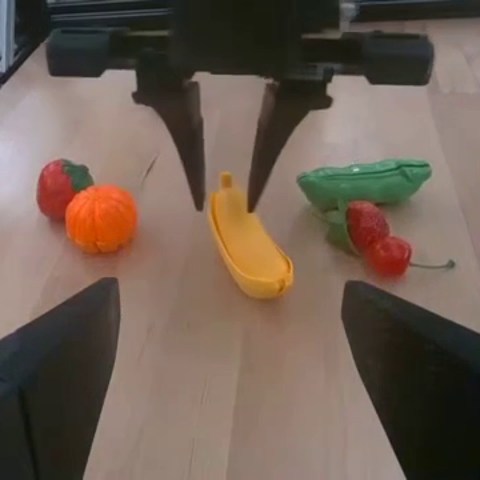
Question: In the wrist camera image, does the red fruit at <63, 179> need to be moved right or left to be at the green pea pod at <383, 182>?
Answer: right

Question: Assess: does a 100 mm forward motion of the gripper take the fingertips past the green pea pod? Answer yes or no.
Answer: no

